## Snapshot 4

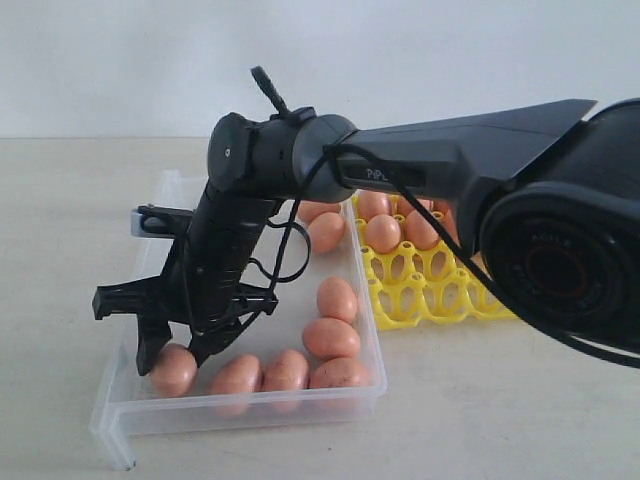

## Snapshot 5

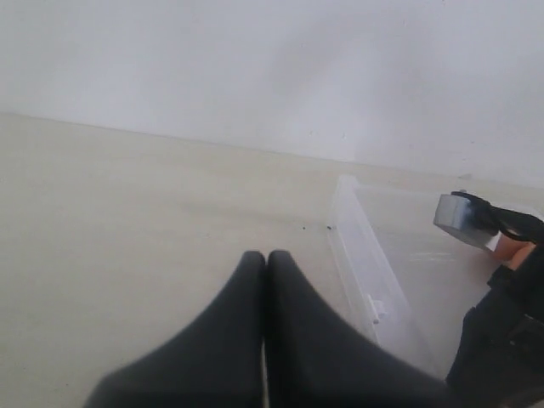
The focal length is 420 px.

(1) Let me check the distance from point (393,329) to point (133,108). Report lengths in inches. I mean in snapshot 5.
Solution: 18.7
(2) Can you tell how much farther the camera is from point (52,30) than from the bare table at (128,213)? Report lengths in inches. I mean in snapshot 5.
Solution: 4.5
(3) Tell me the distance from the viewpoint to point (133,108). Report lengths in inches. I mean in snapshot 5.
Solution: 23.9
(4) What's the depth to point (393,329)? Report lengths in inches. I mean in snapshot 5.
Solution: 11.5
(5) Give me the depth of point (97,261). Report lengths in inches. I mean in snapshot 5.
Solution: 14.6
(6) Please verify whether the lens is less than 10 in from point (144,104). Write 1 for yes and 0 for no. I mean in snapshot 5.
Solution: 0
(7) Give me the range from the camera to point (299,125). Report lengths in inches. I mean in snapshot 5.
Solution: 24.0
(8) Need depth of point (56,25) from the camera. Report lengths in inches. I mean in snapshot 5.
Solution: 21.8
